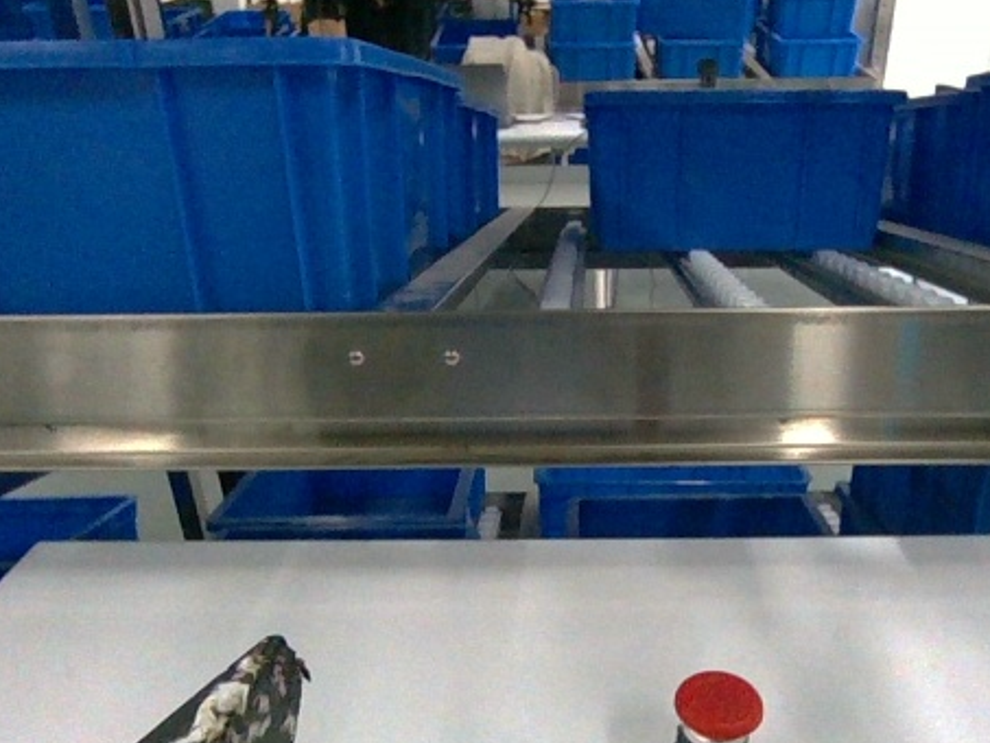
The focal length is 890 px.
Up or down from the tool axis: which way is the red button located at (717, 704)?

down

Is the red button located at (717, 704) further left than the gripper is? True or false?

False

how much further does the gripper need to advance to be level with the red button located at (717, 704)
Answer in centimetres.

19.9

